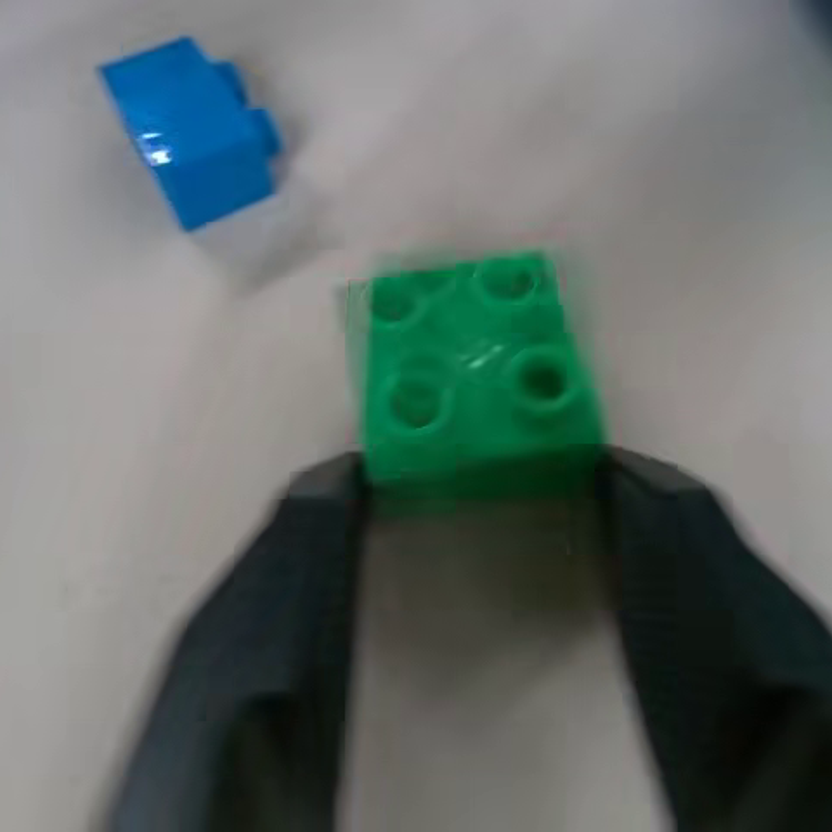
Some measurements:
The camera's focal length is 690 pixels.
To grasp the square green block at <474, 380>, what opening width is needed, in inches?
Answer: 1.1 in
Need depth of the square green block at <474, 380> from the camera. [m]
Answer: 0.089 m
